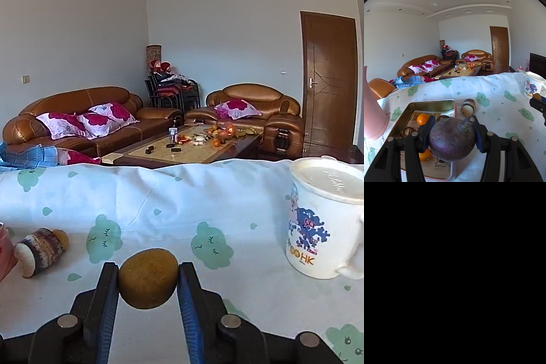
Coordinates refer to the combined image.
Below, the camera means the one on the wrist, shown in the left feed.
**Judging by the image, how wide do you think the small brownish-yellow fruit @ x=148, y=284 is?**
roughly 26 mm

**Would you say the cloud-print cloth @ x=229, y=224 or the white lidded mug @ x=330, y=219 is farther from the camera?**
the cloud-print cloth

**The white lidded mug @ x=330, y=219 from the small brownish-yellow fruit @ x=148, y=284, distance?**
roughly 174 mm

